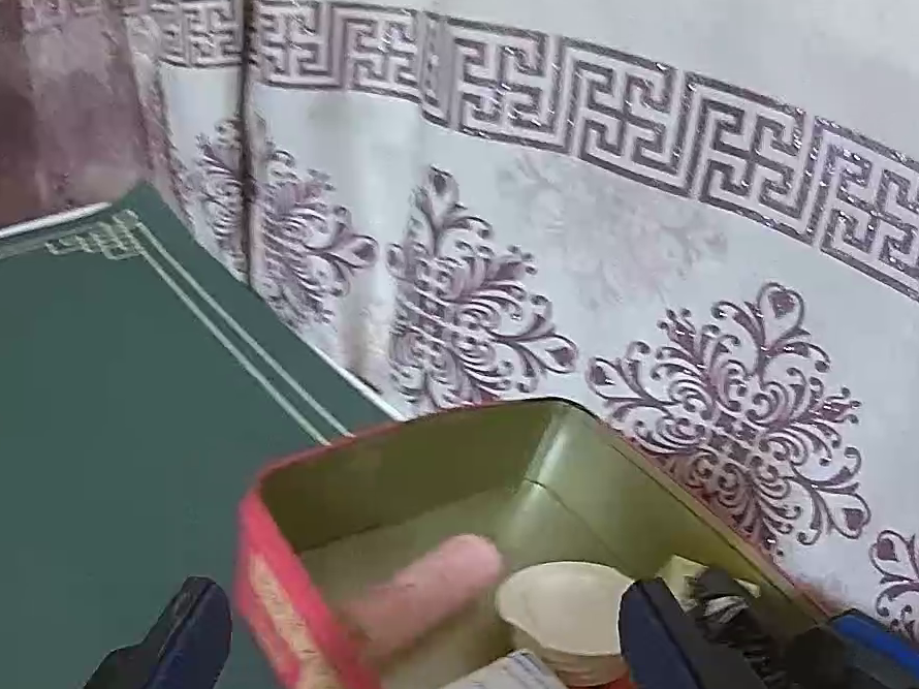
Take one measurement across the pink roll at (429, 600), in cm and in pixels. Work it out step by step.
Physical size ≈ 2.6 cm
Edges: (408, 566), (442, 622)
Size in pixels = √((442 − 408)² + (622 − 566)²) = 66 px
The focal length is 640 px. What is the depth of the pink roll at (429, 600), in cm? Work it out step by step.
Depth = focal length × physical size / size in pixels = 640 × 2.6 / 66 = 25.2 cm
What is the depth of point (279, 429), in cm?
33.6
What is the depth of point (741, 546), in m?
0.252
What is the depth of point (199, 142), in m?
0.387
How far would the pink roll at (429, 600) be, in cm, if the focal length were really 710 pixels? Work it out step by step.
Depth = focal length × physical size / size in pixels = 710 × 2.6 / 66 = 28.0 cm
